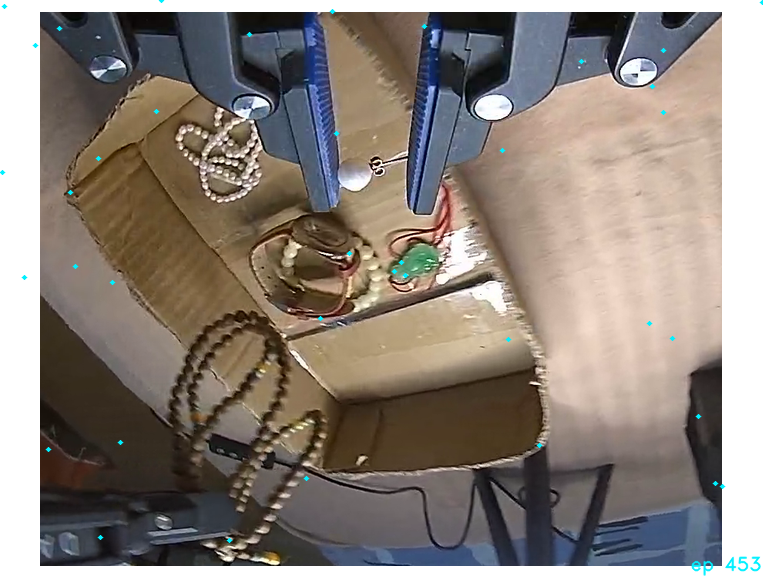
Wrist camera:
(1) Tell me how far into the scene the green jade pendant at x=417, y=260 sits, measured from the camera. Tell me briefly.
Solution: The green jade pendant at x=417, y=260 sits 25.9 centimeters from the camera.
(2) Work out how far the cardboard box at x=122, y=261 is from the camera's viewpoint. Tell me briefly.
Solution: The camera is separated from the cardboard box at x=122, y=261 by 23.1 centimeters.
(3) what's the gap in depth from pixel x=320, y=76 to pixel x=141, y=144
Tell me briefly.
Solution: Relative to the camera, pixel x=141, y=144 is deeper than pixel x=320, y=76 by 15.9 centimeters.
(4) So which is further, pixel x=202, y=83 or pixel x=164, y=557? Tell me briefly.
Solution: Looking at pixel x=202, y=83 and pixel x=164, y=557, the one further back is pixel x=164, y=557.
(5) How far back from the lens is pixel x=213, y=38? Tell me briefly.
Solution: The range from the camera to pixel x=213, y=38 is 6.5 centimeters.
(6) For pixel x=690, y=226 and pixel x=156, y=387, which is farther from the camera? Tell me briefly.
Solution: Looking at pixel x=690, y=226 and pixel x=156, y=387, the one further back is pixel x=156, y=387.
